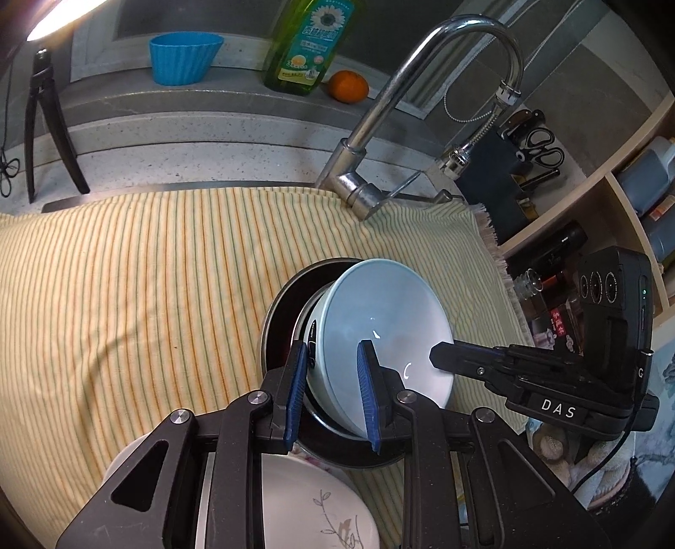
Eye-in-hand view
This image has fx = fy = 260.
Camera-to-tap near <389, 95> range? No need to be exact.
Roughly 21 centimetres from the viewpoint.
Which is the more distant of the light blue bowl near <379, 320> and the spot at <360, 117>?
It would be the spot at <360, 117>.
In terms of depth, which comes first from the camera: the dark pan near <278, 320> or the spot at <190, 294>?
The dark pan near <278, 320> sits closer.
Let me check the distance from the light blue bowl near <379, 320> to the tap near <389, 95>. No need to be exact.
I'd say 22 centimetres.
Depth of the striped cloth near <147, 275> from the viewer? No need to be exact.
The camera is 18 centimetres from the striped cloth near <147, 275>.
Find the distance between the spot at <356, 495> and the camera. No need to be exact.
The spot at <356, 495> sits about 13 centimetres away.
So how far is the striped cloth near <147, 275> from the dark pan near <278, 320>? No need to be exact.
~13 centimetres
